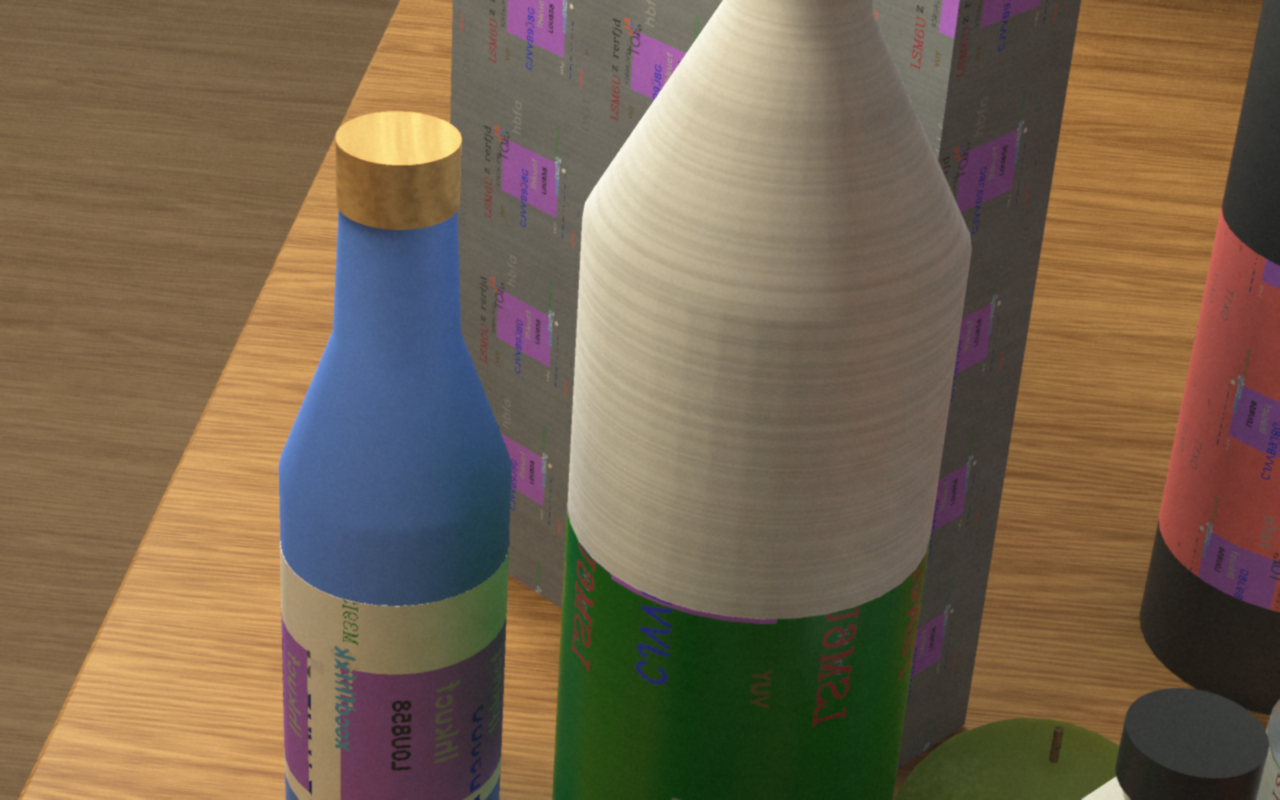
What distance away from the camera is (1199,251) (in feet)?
3.518

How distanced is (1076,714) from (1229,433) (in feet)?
0.340

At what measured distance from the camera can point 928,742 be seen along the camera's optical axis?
76.3cm

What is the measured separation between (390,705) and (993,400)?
197 mm

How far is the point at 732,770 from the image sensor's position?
579 mm

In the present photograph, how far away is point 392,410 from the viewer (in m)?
0.602

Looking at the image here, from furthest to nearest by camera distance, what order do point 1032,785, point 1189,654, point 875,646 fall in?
point 1189,654 → point 1032,785 → point 875,646

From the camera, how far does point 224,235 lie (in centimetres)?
265.0

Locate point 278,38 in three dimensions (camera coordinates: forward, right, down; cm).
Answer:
(311.7, -46.0, -46.0)

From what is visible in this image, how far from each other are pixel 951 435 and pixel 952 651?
0.087 meters

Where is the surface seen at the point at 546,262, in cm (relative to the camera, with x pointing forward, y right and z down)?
(76.1, -2.9, -4.3)

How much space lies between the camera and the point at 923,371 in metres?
0.539

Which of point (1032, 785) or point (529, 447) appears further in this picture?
point (529, 447)

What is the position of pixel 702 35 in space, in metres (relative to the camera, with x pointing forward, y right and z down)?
(0.530, 0.014, -0.079)

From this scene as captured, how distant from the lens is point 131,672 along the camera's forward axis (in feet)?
2.543

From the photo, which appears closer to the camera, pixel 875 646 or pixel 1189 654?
pixel 875 646

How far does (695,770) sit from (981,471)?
0.175 metres

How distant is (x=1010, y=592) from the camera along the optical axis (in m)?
0.841

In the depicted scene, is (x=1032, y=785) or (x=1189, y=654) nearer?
(x=1032, y=785)

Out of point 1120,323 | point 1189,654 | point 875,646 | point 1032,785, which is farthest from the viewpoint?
point 1120,323

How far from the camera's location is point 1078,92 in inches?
47.82

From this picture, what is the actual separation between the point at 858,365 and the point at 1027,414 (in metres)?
0.431

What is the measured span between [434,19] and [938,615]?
0.606 m
